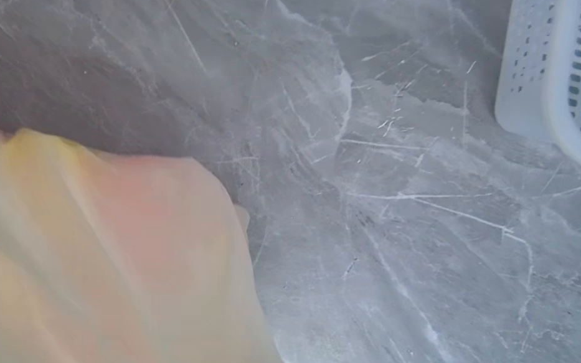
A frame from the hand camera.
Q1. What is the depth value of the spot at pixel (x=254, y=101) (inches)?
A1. 12.7 in

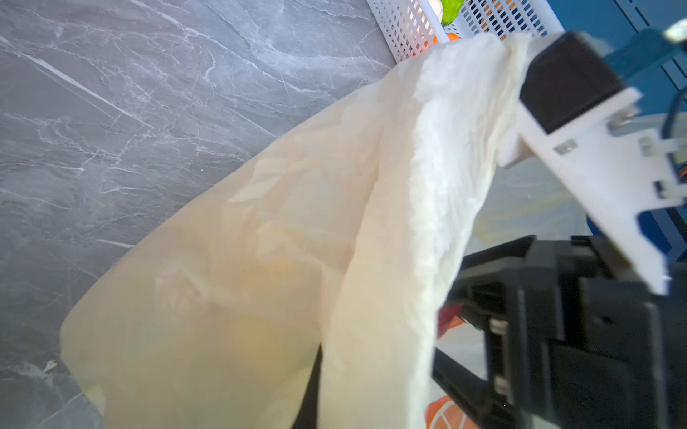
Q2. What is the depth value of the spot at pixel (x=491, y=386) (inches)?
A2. 4.0 in

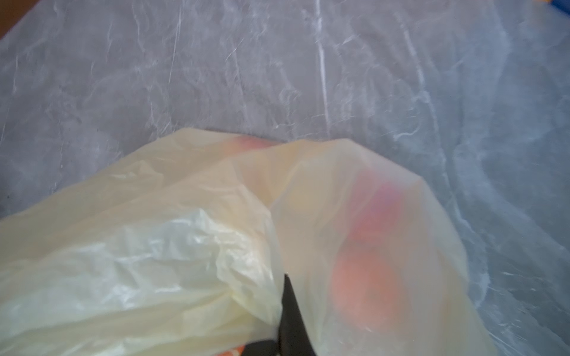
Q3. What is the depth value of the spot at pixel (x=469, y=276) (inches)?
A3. 8.9 in

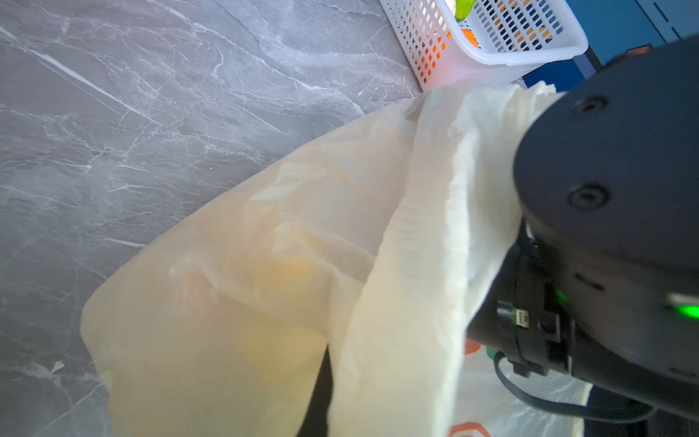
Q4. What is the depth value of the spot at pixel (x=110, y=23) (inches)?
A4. 10.5 in

